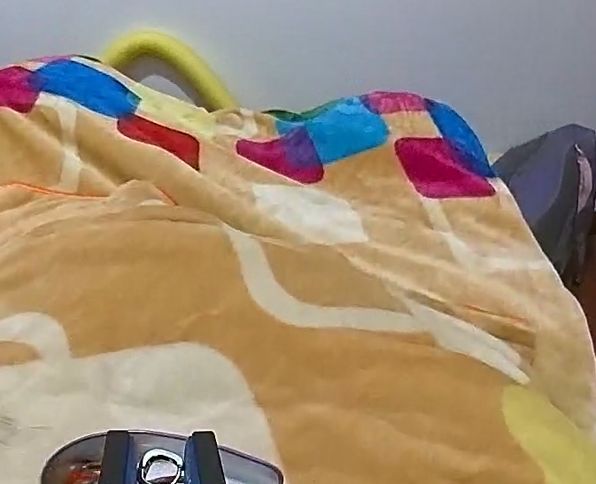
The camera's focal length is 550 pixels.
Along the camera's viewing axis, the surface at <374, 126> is 0.7 m out.
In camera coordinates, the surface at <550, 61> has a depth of 1.4 m.
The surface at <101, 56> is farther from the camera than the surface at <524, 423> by 1.1 m.
